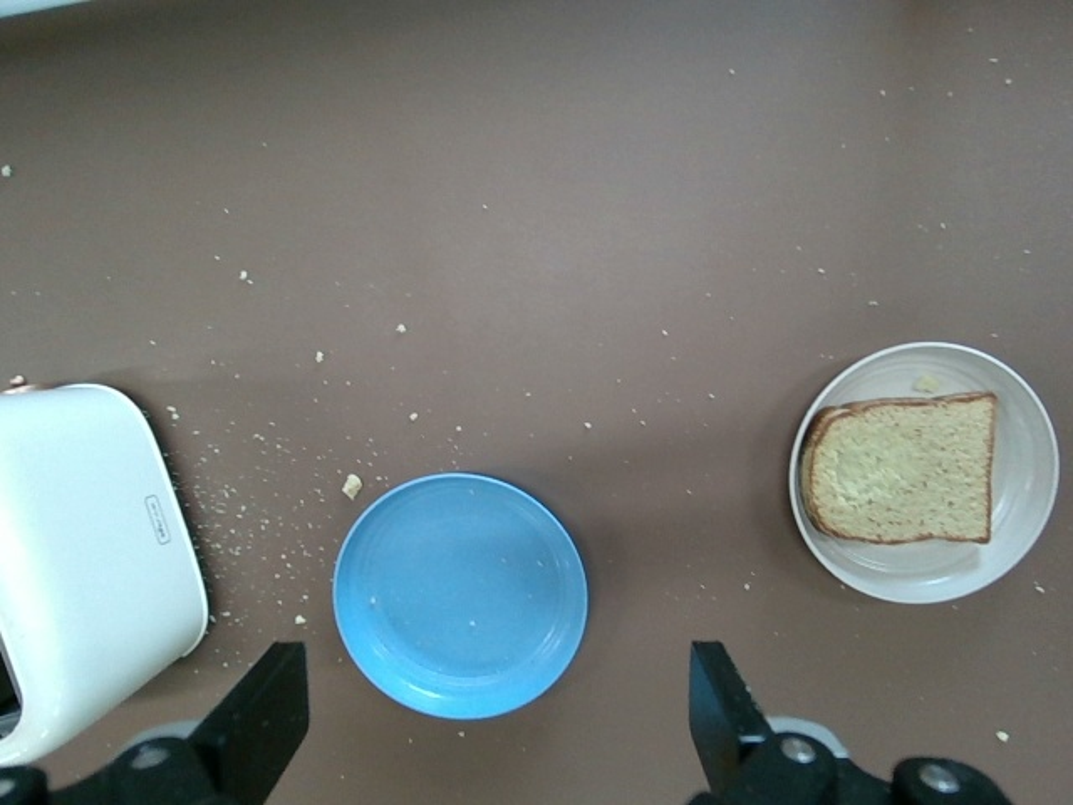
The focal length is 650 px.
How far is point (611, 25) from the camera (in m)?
0.477
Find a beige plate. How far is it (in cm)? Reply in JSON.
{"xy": [1026, 478], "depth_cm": 48.8}
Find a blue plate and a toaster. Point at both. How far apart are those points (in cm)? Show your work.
Blue plate: pixel (461, 594), depth ≈ 51.9 cm
Toaster: pixel (82, 560), depth ≈ 40.5 cm
Gap in the image plane ≈ 23.1 cm
Depth gap = 51.9 - 40.5 = 11.4 cm
Distance = √(gap in the image plane² + depth gap²) = √(23.1² + 11.4²) = 25.8 cm
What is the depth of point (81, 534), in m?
0.409
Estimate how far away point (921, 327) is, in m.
0.493
